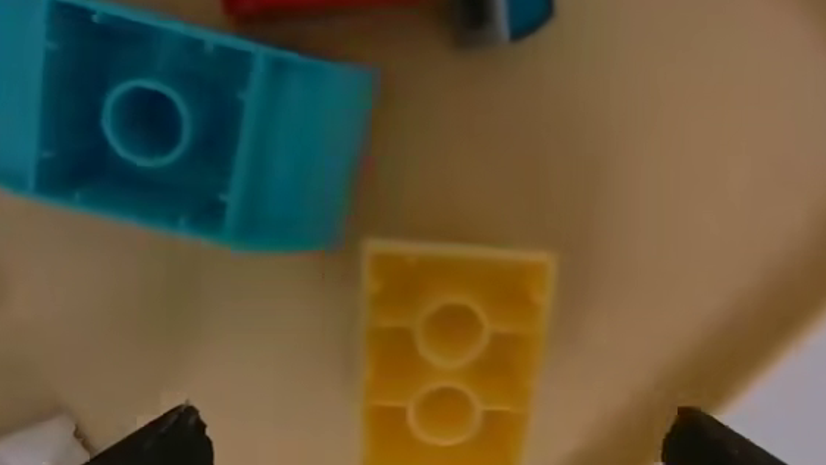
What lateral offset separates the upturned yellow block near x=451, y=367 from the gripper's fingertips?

right by 3mm

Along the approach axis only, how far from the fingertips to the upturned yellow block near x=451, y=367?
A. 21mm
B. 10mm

B

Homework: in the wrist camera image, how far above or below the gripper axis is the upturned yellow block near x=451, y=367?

up by 7mm

